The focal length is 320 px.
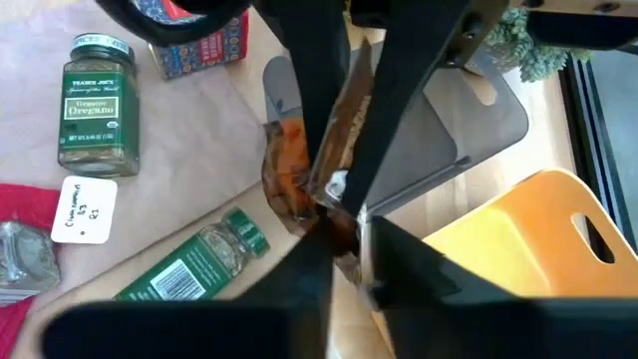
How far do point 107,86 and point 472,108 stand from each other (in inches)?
12.72

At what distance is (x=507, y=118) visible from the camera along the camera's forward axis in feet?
0.905

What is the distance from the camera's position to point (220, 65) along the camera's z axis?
1.009 feet

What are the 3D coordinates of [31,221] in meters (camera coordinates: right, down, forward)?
(-0.210, 0.031, 0.233)

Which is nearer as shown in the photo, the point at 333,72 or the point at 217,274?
the point at 333,72

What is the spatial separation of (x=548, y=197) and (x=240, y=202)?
0.274m

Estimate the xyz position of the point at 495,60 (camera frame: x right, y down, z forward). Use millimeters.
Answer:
(181, -122, 331)

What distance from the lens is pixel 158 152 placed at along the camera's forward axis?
0.898 ft

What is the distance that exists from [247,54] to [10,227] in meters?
0.233

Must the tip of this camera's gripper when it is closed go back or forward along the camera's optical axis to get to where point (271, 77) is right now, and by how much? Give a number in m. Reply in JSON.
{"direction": "forward", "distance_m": 0.132}

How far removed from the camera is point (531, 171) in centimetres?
35.8

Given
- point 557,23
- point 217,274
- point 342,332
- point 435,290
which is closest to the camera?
point 435,290

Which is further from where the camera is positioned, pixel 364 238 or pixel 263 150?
pixel 263 150

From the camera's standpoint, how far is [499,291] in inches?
2.39

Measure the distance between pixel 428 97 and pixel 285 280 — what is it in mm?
337

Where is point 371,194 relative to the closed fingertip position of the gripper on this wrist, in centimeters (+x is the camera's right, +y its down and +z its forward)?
(3.8, -0.3, 19.9)

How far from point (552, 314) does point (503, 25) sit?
1.110 ft

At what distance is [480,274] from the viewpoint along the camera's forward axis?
0.307 m

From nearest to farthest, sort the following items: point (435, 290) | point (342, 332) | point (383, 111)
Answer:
1. point (435, 290)
2. point (383, 111)
3. point (342, 332)

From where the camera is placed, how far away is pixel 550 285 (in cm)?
31.3

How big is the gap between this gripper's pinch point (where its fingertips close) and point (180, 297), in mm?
158

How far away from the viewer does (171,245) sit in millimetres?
258

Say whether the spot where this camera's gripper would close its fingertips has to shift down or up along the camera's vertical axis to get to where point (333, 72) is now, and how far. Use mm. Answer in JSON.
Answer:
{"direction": "up", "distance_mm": 52}

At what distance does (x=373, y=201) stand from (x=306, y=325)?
0.271 m

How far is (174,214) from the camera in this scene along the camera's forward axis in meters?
0.262

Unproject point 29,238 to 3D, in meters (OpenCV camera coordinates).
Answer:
(-0.192, 0.040, 0.212)

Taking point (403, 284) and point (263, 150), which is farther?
point (263, 150)
